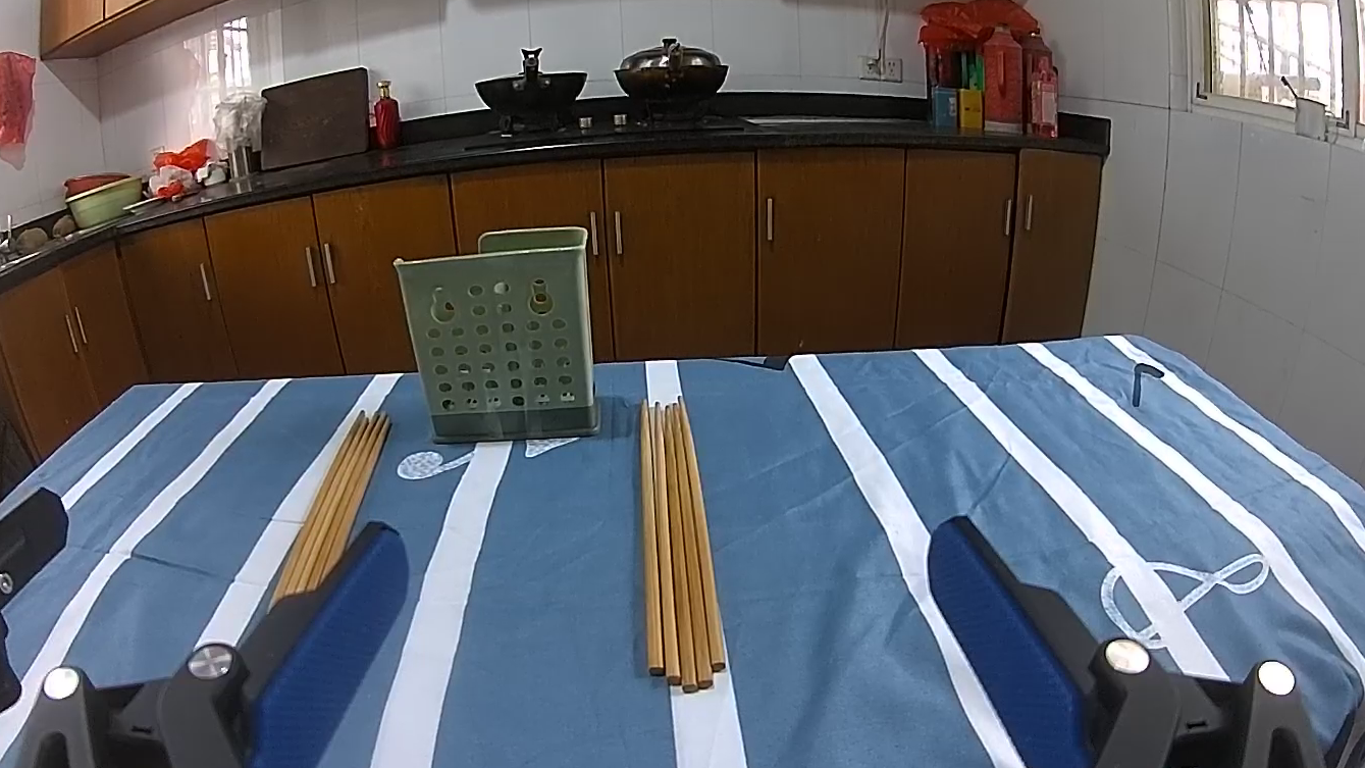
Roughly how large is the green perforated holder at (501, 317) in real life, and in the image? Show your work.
True size ≈ 15.6 cm
Edge pixels: (490, 232), (503, 439)
Apparent size = √((503 - 490)² + (439 - 232)²) = 207 px
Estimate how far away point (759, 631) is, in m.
0.28
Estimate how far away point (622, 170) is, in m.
1.47
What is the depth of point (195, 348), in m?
1.48
